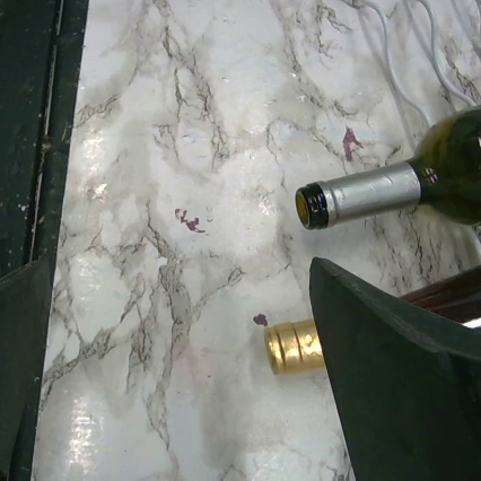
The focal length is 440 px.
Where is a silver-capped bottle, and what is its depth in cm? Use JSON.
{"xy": [446, 177], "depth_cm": 25.9}
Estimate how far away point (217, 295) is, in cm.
29.6
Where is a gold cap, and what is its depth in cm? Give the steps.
Pixel: (294, 346)
Edge pixels: (288, 323), (299, 373)
Span in the image = √((299 − 288)² + (373 − 323)²) = 51 px
Real span ≈ 2.8 cm
Distance from the camera = focal length × real span ÷ span in the image = 440 × 2.8 ÷ 51 = 24.2 cm
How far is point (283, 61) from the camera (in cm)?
35.1
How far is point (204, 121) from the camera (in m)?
0.335
